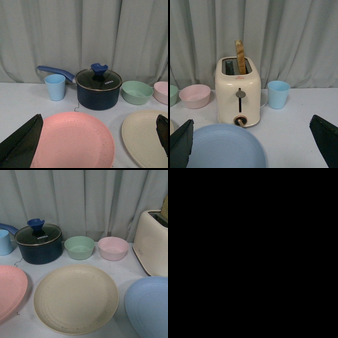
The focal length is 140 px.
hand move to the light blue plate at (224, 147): left 1.4 inches / down 9.9 inches / forward 6.6 inches
